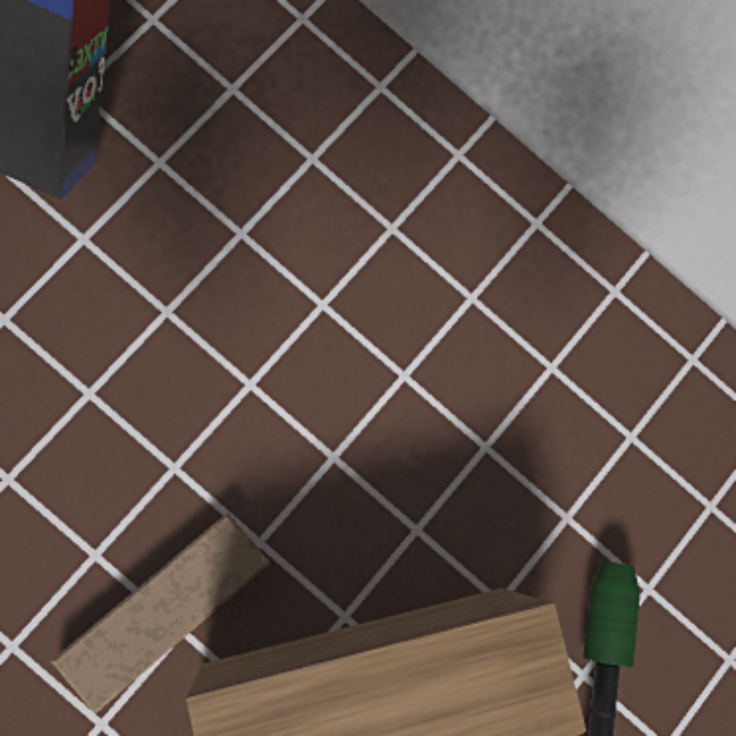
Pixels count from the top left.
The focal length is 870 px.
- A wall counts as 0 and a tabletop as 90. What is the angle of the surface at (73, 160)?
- Approx. 0 deg
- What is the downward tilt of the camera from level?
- Approx. 78 deg
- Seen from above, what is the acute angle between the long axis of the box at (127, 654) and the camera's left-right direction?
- Approx. 41 deg
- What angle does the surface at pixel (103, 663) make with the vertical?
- Approx. 90 deg
